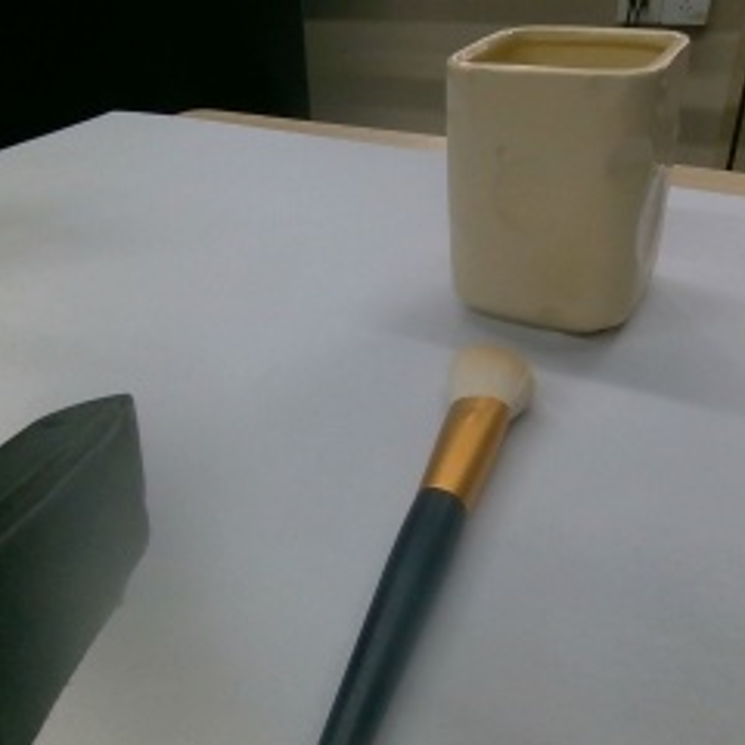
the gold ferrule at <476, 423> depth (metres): 0.23
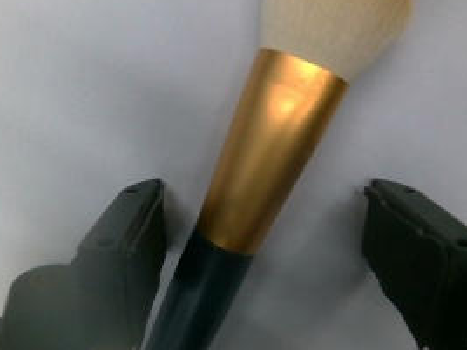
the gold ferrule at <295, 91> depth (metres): 0.07
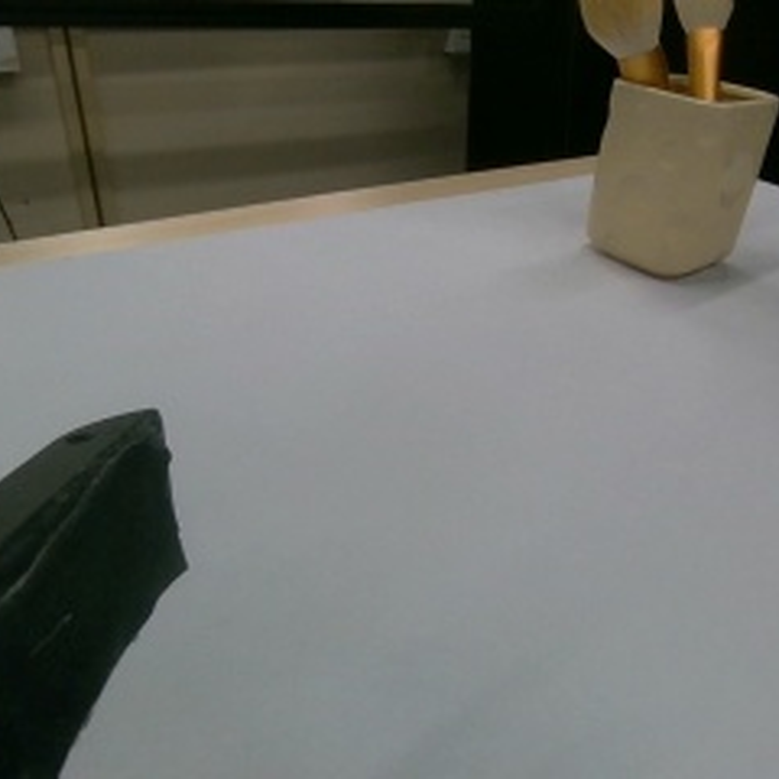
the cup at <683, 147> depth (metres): 0.40
